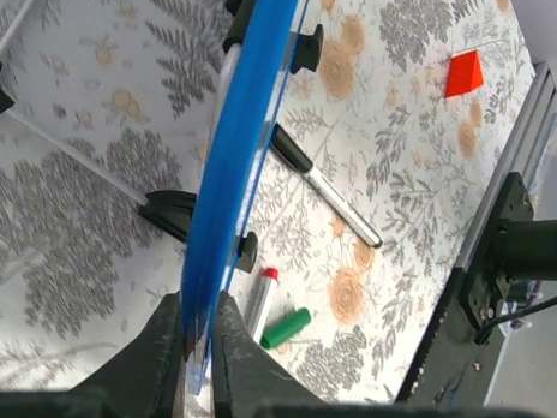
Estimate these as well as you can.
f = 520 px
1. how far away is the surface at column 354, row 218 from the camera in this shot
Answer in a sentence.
The depth at the surface at column 354, row 218 is 40.1 cm.
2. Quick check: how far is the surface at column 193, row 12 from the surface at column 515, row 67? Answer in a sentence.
The real-world distance between the surface at column 193, row 12 and the surface at column 515, row 67 is approximately 50.7 cm.
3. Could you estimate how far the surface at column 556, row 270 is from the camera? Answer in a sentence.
From where the picture was taken, the surface at column 556, row 270 is about 54.1 cm away.
